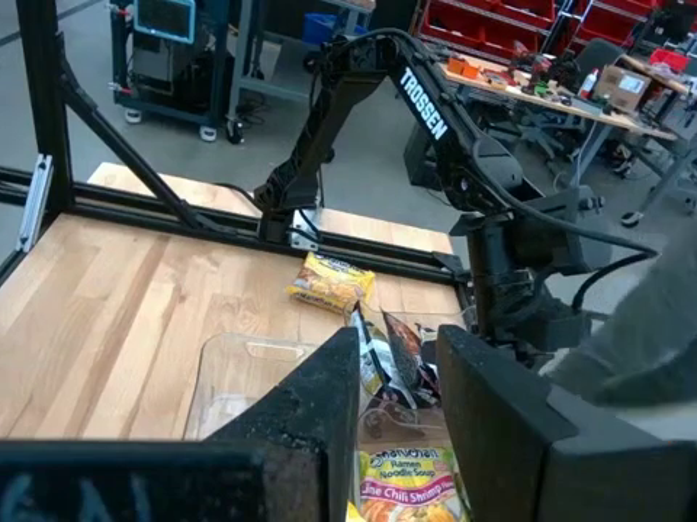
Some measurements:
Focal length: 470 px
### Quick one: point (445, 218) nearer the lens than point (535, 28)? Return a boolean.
true

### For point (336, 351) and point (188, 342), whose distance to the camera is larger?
point (188, 342)

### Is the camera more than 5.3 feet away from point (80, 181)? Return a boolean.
false

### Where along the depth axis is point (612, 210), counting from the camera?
11.9 feet

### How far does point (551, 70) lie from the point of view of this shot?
10.7 feet

